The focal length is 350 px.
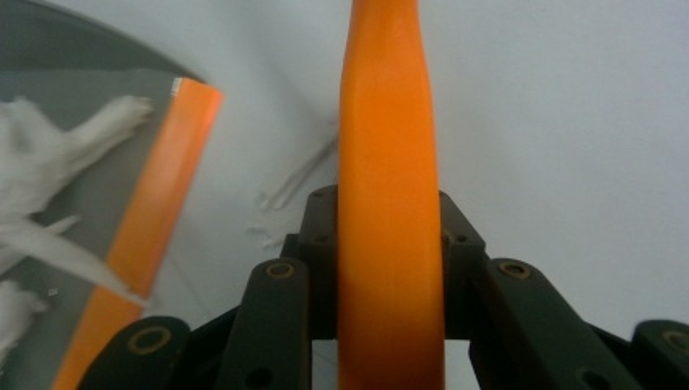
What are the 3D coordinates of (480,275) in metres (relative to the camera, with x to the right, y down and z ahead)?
(0.029, 0.017, 0.075)

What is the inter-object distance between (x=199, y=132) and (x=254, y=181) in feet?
0.101

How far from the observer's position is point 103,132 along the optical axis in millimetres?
145

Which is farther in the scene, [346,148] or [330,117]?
[330,117]

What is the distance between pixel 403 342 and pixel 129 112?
0.144 m

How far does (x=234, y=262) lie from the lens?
13.9 centimetres

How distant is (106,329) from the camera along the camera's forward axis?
13.0 centimetres

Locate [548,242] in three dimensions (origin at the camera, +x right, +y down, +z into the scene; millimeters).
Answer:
(87, 21, 149)

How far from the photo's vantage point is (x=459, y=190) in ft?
0.495

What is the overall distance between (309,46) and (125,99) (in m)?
0.082

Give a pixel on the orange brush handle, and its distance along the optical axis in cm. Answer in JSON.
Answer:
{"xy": [387, 163], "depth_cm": 7.9}

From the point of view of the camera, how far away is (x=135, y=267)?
0.136m

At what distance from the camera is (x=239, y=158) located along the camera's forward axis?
0.148 meters

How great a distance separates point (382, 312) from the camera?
72 mm

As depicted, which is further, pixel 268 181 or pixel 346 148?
pixel 268 181

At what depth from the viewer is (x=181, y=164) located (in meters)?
0.144

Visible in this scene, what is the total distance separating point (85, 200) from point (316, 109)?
10.0cm
